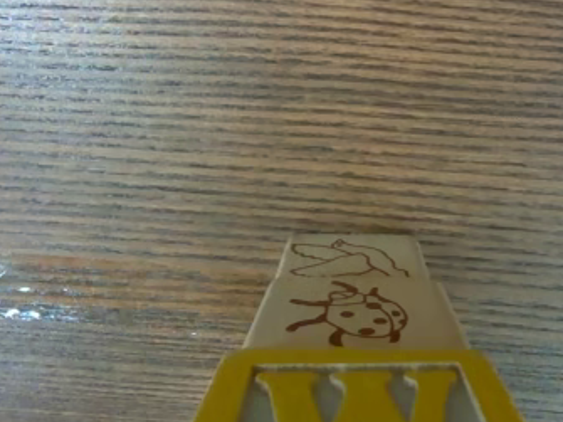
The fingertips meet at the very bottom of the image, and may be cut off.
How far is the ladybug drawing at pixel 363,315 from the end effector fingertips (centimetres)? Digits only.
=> 2.3
